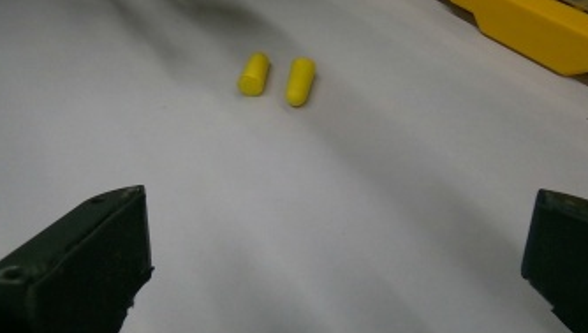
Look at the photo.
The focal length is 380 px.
From where the picture was taken, the earplugs at 300,81 is about 18.5 cm away.
Pixel 41,129 is at a depth of 19.2 cm.
Between pixel 573,178 and the earplugs at 300,81, the distance is 12.4 cm.
The depth of pixel 573,178 is 15.4 cm.
